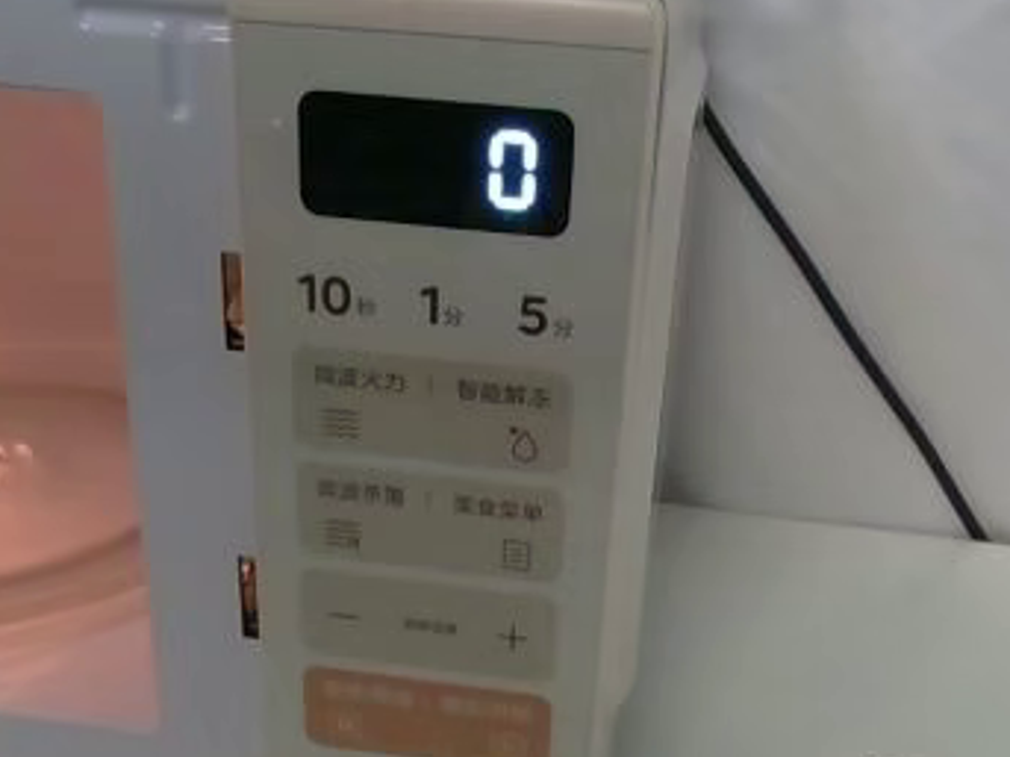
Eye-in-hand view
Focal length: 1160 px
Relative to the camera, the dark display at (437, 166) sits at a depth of 22.4 centimetres.
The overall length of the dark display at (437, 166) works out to 5.4 centimetres.
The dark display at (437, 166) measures 2.4 centimetres across.
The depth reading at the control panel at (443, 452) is 24.9 centimetres.
